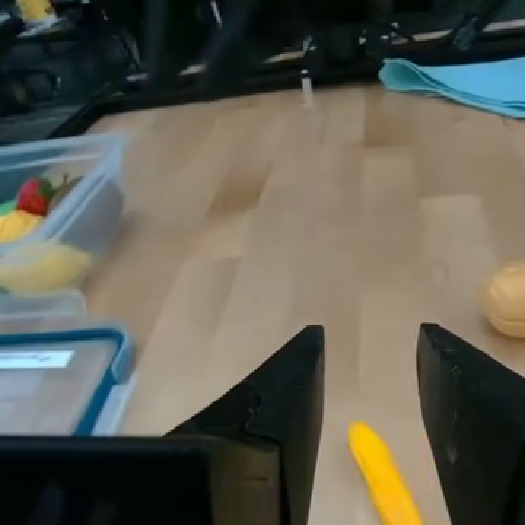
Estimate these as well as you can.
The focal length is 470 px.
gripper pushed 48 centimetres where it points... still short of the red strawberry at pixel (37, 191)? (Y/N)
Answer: N
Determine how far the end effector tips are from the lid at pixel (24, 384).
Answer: 27.9 centimetres
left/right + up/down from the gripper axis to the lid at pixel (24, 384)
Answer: 20.3 centimetres left and 11.4 centimetres down
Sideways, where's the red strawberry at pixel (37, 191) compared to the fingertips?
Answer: 26.1 centimetres left
